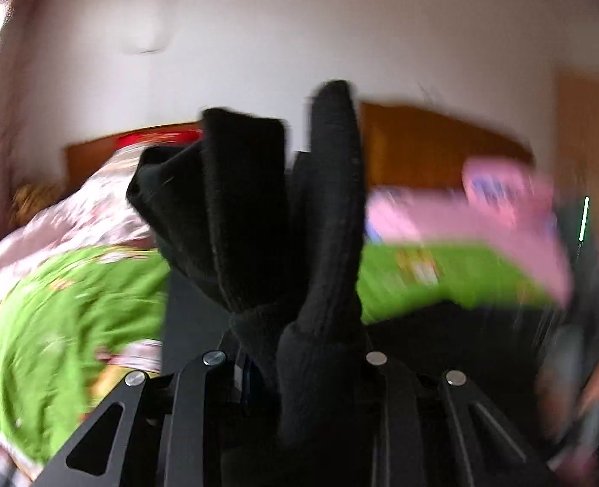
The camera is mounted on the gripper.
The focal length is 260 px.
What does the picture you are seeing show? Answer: A black gripper is holding a bunched piece of dark fabric in front of a bed with green and pink bedding and a wooden headboard.
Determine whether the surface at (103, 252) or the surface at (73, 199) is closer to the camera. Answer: The surface at (103, 252)
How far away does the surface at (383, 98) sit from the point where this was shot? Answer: About 146 cm
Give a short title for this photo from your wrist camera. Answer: Dark cloth held up in a bedroom
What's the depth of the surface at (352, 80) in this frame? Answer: About 140 cm
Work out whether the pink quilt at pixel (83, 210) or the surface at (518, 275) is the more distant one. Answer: The pink quilt at pixel (83, 210)
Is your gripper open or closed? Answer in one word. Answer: Closed
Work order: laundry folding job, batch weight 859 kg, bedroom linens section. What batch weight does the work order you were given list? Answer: The work order lists a batch weight of 859 kg.
